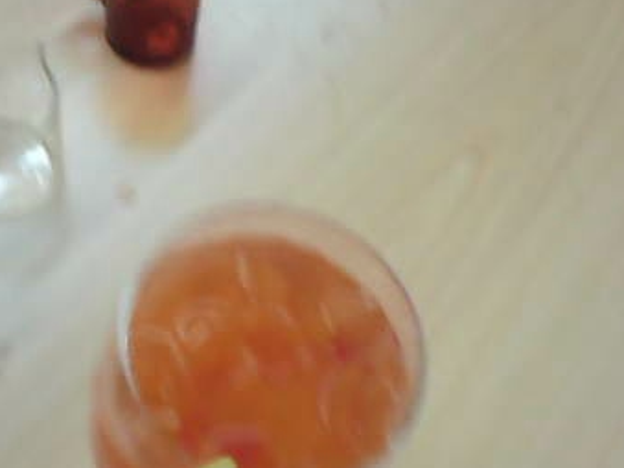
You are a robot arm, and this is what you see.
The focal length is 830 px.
(1) What's the range from the camera to the spot at [265, 360]? A rough figure will do.
Solution: 19 centimeters
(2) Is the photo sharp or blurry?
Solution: The photo is blurry.
(3) Please give distance of the spot at [234, 290] from the spot at [265, 360]. A rough figure will do.
Solution: 2 centimeters
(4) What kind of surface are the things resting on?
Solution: They are on a pale surface that looks like light wood.
(5) Distance of the spot at [277, 242] from camera < 30 centimeters?
Solution: yes
(6) Is the distance from the camera to the spot at [335, 56] greater than the distance to the spot at [525, 347]?
Solution: yes
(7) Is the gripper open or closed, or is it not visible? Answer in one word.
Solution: Indeterminable
